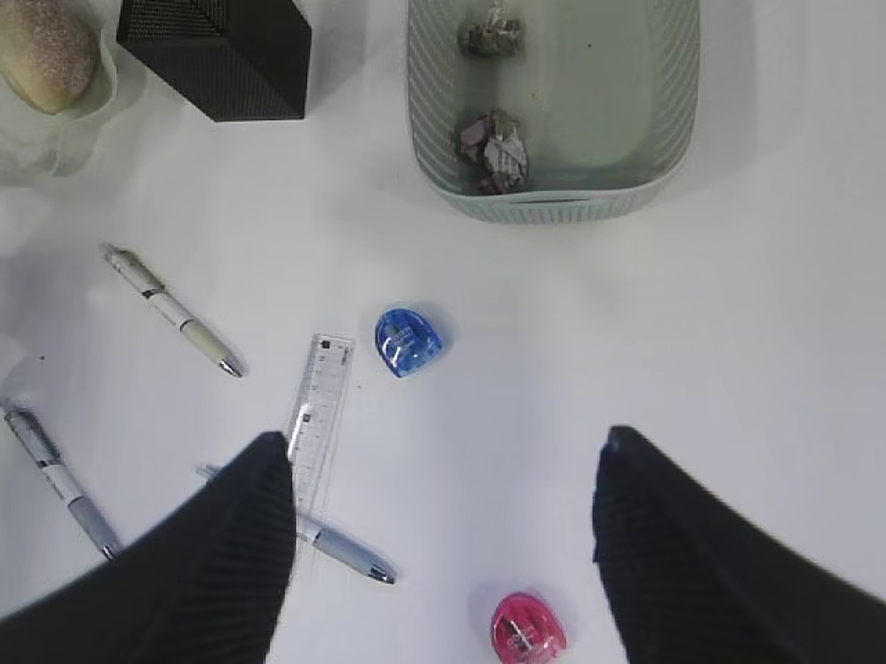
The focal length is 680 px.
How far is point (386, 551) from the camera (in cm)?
42.5
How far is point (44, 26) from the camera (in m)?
0.481
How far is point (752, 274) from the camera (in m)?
0.409
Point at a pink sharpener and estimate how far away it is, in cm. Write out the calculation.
Position in the image: (528, 632)
Edge pixels: (492, 628), (561, 628)
Size in the image = 561 - 492 = 69 px
Real size ≈ 3.9 cm
Distance from the camera = focal length · real size / size in the image = 680 · 3.9 / 69 = 38.4 cm
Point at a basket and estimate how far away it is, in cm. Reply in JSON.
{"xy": [601, 83], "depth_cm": 44.5}
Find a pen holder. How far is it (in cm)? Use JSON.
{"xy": [236, 56], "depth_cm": 40.4}
